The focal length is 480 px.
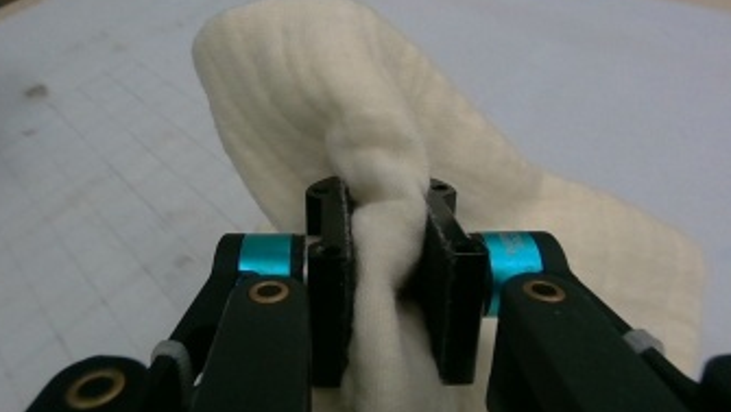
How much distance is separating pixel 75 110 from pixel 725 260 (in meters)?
0.389

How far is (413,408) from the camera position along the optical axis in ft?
0.266

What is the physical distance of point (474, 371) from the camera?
0.285 ft

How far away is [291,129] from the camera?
0.118 m

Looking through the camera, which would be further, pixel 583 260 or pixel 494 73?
pixel 494 73

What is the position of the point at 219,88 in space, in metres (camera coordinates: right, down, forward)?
(-0.040, -0.032, 0.127)

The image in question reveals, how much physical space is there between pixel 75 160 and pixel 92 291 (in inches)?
4.38

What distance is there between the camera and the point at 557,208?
0.161 metres

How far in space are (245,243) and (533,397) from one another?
0.051 m

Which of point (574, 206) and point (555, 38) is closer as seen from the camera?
point (574, 206)

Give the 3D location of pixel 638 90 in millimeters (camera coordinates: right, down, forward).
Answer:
(152, -65, 277)

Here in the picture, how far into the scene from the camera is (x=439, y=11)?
14.03 inches

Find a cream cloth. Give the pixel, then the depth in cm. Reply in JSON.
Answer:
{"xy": [345, 79], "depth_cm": 10.8}

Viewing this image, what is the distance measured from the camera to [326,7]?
121mm

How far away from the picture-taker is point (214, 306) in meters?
0.072

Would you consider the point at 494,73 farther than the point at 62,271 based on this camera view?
Yes

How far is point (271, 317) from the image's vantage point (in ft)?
0.204

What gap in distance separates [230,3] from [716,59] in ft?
1.167
